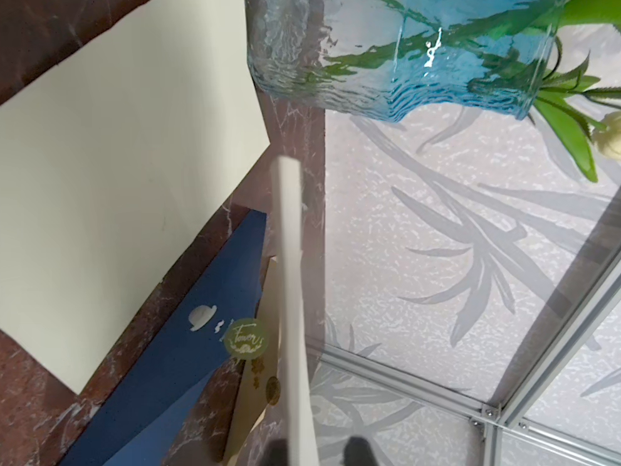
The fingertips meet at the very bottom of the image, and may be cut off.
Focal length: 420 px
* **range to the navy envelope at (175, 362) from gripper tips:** 0.199 meters
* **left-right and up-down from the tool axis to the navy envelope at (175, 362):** 0.091 meters left / 0.109 meters down
